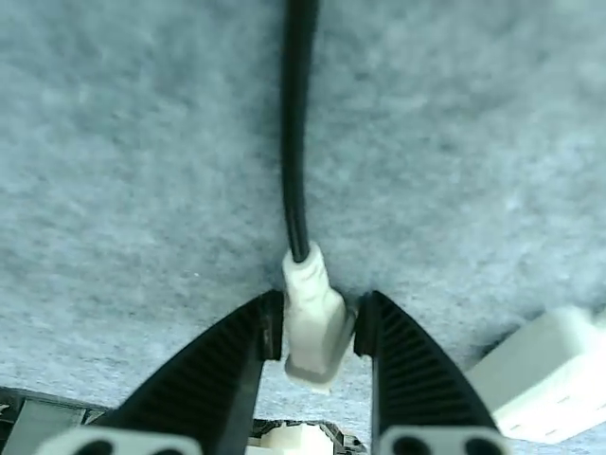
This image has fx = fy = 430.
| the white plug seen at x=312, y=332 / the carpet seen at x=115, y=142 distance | 6.8 cm |
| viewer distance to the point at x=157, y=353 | 19.3 cm |
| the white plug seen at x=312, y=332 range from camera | 11.6 cm |
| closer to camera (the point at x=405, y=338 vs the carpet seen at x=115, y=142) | the carpet seen at x=115, y=142 |
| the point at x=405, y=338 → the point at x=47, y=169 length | 9.1 cm |
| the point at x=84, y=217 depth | 10.8 cm |
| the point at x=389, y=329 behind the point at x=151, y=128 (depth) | 2.8 cm |
